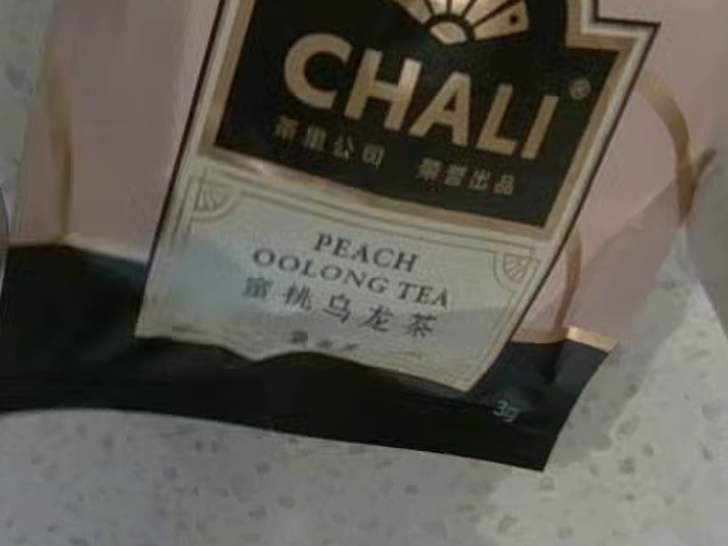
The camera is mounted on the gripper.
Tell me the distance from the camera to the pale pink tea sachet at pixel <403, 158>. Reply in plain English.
The pale pink tea sachet at pixel <403, 158> lies at roughly 11.8 centimetres from the camera.
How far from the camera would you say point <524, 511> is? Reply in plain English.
From the viewpoint of this photo, point <524, 511> is 16.5 centimetres away.
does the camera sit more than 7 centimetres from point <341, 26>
Yes
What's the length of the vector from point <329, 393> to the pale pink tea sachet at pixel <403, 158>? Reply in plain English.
From point <329, 393> to the pale pink tea sachet at pixel <403, 158> it is 3.8 centimetres.
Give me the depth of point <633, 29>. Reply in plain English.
The scene depth at point <633, 29> is 11.6 centimetres.
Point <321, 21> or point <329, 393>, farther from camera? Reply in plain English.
Looking at point <321, 21> and point <329, 393>, the one further back is point <329, 393>.
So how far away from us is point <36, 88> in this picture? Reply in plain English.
The distance between the lens and point <36, 88> is 11.5 centimetres.
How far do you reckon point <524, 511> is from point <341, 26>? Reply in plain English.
The real-world distance between point <524, 511> and point <341, 26> is approximately 9.4 centimetres.
